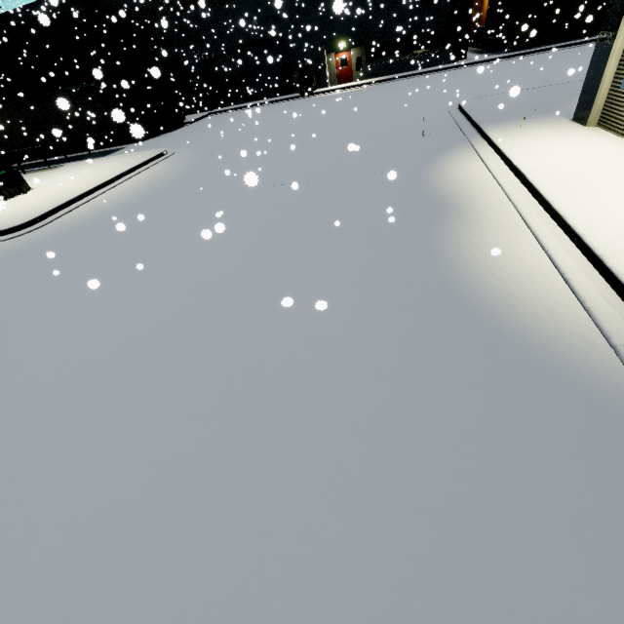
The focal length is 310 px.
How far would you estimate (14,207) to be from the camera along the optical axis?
1327 cm

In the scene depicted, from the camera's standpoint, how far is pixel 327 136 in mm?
14523

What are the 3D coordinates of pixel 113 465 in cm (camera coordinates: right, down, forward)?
(-219, 169, 344)

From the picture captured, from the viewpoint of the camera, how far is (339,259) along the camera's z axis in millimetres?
5930

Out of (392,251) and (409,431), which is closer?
(409,431)

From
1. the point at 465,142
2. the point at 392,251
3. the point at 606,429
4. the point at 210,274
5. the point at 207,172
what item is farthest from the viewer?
the point at 207,172

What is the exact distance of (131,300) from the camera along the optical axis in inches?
241

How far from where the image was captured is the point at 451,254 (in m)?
5.41

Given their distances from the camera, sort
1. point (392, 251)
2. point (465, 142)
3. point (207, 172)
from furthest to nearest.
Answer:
point (207, 172) > point (465, 142) > point (392, 251)

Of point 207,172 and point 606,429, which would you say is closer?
point 606,429

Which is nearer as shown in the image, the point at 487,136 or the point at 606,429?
the point at 606,429

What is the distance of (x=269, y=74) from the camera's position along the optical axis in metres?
30.2

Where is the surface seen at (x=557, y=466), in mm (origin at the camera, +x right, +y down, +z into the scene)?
(2118, 1335, 2695)

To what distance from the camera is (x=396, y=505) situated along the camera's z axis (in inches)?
106

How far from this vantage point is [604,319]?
371cm

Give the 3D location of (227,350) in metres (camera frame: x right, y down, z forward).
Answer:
(-1.23, 0.56, 4.54)

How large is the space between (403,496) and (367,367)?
1.49 metres

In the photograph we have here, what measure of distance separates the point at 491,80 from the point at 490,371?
2224 cm

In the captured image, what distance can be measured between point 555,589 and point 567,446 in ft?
3.77

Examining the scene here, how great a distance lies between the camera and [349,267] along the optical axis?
223 inches

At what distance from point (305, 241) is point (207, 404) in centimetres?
411

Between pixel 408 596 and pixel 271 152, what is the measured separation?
1504 cm

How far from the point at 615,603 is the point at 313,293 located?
435cm
